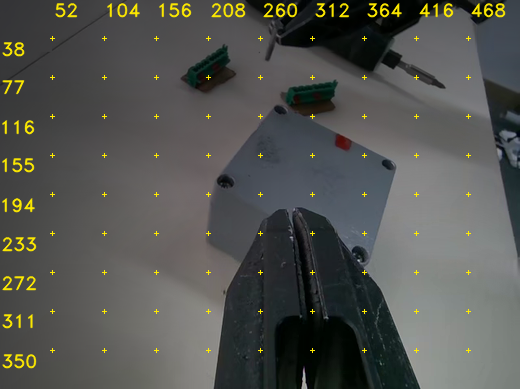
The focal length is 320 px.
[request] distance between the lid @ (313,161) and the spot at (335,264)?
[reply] 9.7 cm.
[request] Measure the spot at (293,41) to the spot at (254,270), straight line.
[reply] 16.2 cm.
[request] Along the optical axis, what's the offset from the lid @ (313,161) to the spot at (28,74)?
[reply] 6.2 cm.
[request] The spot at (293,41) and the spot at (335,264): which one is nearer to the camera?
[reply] The spot at (335,264).
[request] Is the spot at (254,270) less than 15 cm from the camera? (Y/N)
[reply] Y.
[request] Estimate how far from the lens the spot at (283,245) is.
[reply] 7.2 cm.
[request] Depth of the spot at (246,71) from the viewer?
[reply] 27.7 cm.
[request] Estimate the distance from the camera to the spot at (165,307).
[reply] 15.0 cm.
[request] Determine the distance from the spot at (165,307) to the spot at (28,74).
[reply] 19.3 cm.
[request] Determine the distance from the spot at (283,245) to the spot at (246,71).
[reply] 23.7 cm.
